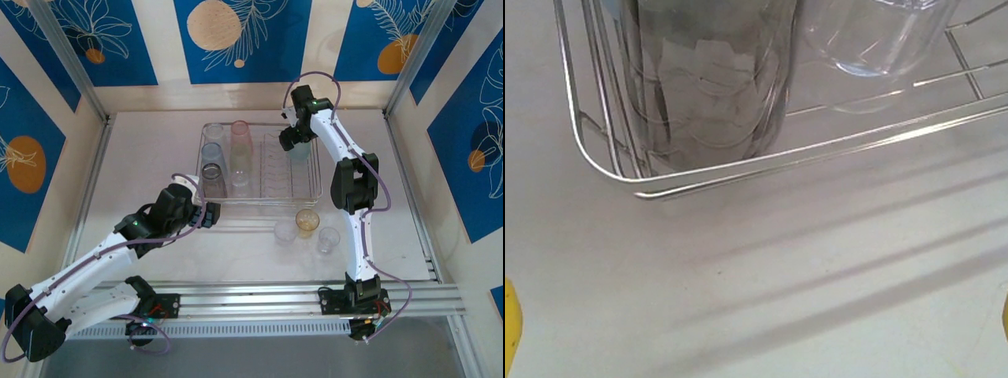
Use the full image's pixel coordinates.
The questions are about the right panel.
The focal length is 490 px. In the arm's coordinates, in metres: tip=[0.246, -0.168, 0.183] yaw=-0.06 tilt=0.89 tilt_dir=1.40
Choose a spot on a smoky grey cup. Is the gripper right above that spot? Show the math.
Smoky grey cup: at (709, 32)
Going straight down, the gripper lands at: (718, 326)
Offset right in the picture ≈ -0.012 m
Offset up in the picture ≈ 0.080 m
Picture right, in the arm's axes = (cos(yaw), sin(yaw)) = (cos(-0.06), sin(-0.06)) = (0.998, -0.060)
Picture up, in the arm's axes = (-sin(yaw), cos(yaw)) = (0.060, 0.998)
Move = offset right * picture right + offset up * picture up = -0.012 * (0.998, -0.060) + 0.080 * (0.060, 0.998) = (-0.007, 0.081) m
Target = tip + move = (0.246, -0.168) + (-0.007, 0.081) = (0.239, -0.087) m
Length of the move = sqrt((-0.007)^2 + 0.081^2) = 0.081 m
Lined up (within 0.02 m)? 0.081 >= 0.02, so no
